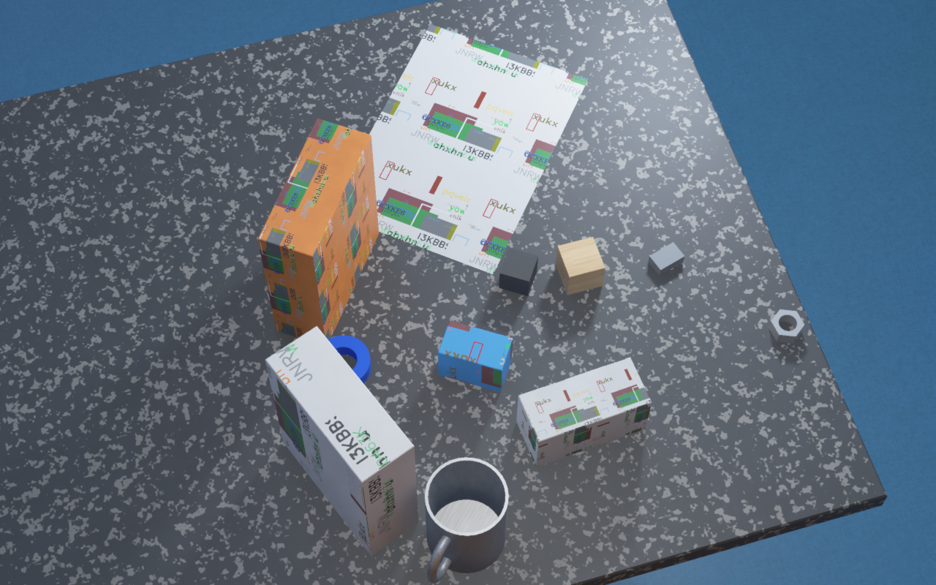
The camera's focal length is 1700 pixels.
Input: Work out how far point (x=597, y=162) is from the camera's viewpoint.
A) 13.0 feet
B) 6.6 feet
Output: B)
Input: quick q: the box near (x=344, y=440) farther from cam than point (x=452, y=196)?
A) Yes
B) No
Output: B)
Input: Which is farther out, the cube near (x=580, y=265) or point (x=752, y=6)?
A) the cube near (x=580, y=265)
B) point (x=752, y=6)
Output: B)
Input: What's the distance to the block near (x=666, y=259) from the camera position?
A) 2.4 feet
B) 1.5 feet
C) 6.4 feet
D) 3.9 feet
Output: C)
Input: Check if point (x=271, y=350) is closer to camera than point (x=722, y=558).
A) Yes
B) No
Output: A)
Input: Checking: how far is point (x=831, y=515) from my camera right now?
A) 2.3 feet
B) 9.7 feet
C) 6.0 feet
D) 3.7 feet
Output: C)
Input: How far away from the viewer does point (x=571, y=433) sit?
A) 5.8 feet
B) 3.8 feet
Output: A)
